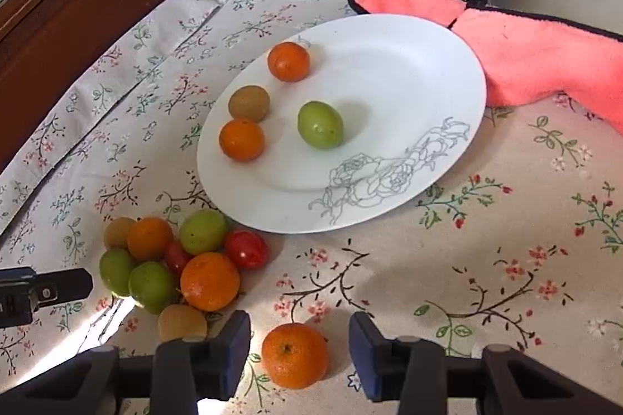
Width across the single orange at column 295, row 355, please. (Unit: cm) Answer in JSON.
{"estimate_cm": 3.2}
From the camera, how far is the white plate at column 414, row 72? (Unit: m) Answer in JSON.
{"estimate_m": 0.268}
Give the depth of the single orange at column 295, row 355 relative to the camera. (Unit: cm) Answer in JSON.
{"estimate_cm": 18.1}
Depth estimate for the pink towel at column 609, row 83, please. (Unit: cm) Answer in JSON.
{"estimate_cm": 18.1}
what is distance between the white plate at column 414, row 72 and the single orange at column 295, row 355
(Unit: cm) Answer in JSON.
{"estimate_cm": 20.4}
